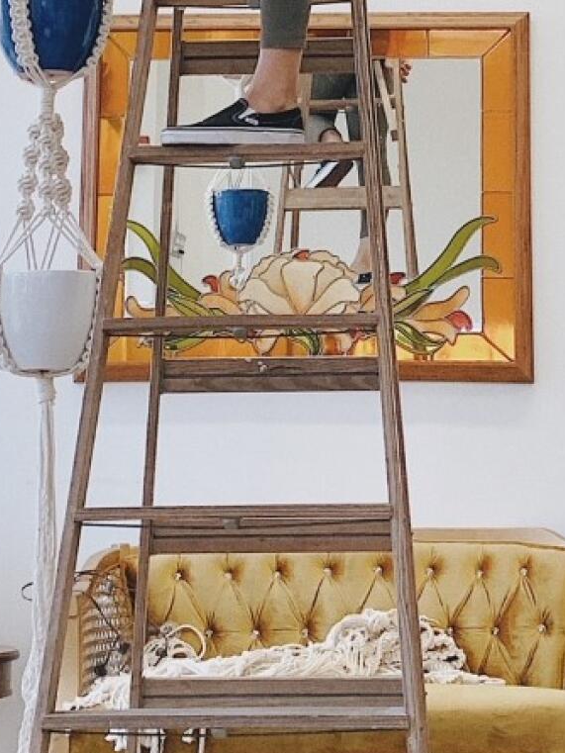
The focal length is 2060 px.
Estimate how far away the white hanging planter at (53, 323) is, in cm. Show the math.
Endpoints: (50, 269), (51, 377)
Real span: about 14.8 cm
Apparent span = sqrt((51 - 50)^2 + (377 - 269)^2) = 108 px
Distance = focal length * real span / apparent span = 2060 * 14.8 / 108 = 282.3 cm
